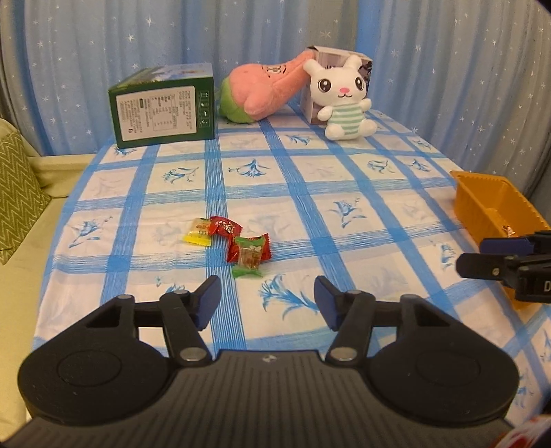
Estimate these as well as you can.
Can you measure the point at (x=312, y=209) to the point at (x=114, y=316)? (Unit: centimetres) About 29.3 cm, straight-line.
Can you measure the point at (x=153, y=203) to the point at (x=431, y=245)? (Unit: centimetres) About 38.8 cm, straight-line.
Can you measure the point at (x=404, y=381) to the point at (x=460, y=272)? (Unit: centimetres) About 16.0 cm, straight-line.
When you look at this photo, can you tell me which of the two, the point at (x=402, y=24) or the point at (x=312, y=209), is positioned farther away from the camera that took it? the point at (x=402, y=24)
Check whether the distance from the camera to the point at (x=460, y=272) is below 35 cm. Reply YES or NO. YES
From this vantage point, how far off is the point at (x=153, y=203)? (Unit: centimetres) Maybe 32.7 cm.
